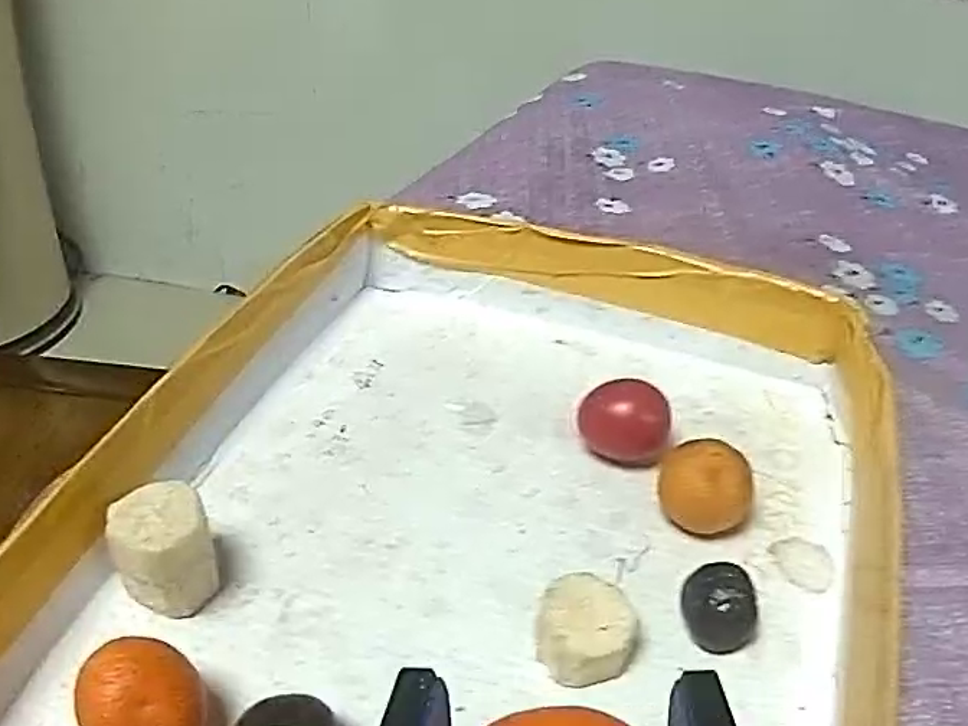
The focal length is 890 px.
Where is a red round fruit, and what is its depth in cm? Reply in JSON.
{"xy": [623, 421], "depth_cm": 29.5}
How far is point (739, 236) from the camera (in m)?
0.468
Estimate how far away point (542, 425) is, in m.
0.321
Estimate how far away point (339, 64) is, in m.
1.433
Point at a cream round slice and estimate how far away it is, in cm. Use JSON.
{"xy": [586, 630], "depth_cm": 23.4}
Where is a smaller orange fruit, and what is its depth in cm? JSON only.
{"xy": [140, 705], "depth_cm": 18.7}
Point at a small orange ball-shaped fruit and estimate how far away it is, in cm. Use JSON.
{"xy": [706, 486], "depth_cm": 27.2}
